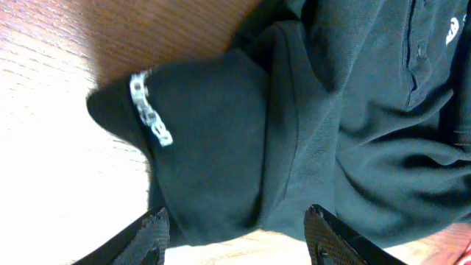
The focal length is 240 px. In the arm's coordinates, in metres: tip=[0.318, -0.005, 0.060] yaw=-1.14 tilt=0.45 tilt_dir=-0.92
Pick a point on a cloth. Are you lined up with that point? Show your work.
Cloth: at (353, 132)
Spot straight below the gripper: (201, 168)
Offset right in the picture ≈ 0.127 m
Offset up in the picture ≈ -0.001 m
Picture right, in the arm's axes = (cos(yaw), sin(yaw)) = (cos(-1.14), sin(-1.14)) = (0.418, -0.909)
Picture up, in the arm's axes = (-sin(yaw), cos(yaw)) = (0.909, 0.418)
Move = offset right × picture right + offset up × picture up = 0.127 × (0.418, -0.909) + (-0.001) × (0.909, 0.418) = (0.052, -0.116) m
Target = tip + move = (0.318, -0.005) + (0.052, -0.116) = (0.370, -0.121) m
Length of the move = √(0.052² + (-0.116)²) = 0.127 m
Lined up (within 0.02 m)? 0.127 ≥ 0.02, so no
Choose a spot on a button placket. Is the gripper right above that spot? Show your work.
Button placket: at (416, 51)
Spot straight below the gripper: (201, 168)
Offset right in the picture ≈ 0.184 m
Offset up in the picture ≈ 0.060 m
Picture right, in the arm's axes = (cos(yaw), sin(yaw)) = (cos(-1.14), sin(-1.14)) = (0.418, -0.909)
Picture up, in the arm's axes = (-sin(yaw), cos(yaw)) = (0.909, 0.418)
Move = offset right × picture right + offset up × picture up = 0.184 × (0.418, -0.909) + 0.060 × (0.909, 0.418) = (0.131, -0.142) m
Target = tip + move = (0.318, -0.005) + (0.131, -0.142) = (0.449, -0.147) m
Length of the move = √(0.131² + (-0.142)²) = 0.193 m
Lined up (within 0.02 m)? 0.193 ≥ 0.02, so no
